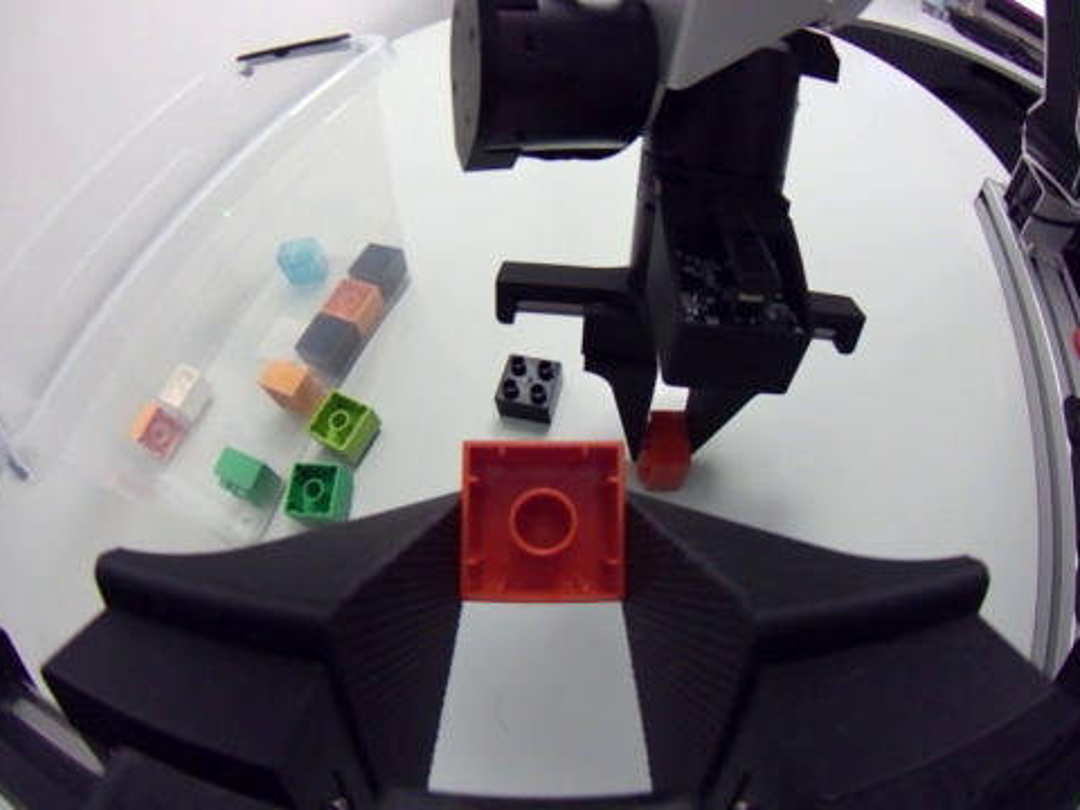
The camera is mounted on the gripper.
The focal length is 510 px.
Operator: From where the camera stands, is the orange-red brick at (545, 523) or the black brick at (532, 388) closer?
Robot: The orange-red brick is closer.
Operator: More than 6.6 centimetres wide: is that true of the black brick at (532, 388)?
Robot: No.
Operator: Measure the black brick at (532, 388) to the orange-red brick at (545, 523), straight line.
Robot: Roughly 19 centimetres in a straight line.
